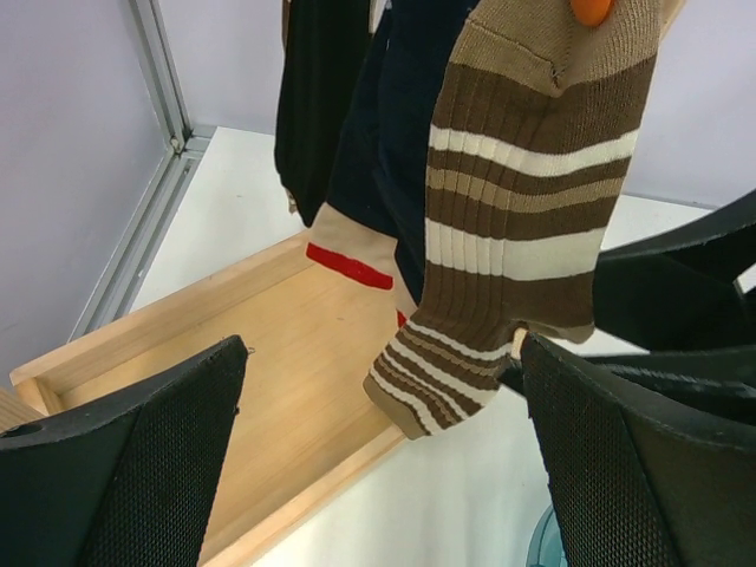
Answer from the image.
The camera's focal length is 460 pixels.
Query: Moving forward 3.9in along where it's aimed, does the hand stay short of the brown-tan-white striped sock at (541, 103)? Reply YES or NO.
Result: NO
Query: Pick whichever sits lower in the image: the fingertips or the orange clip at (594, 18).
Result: The fingertips are lower in the image.
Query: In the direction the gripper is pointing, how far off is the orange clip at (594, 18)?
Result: Close to 2.7in.
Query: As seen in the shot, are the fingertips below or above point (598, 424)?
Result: The fingertips appear above point (598, 424) in the shot.
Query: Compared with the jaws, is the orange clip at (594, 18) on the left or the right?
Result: Right, that's it.
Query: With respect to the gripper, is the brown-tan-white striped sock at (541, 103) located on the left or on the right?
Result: The brown-tan-white striped sock at (541, 103)? right.
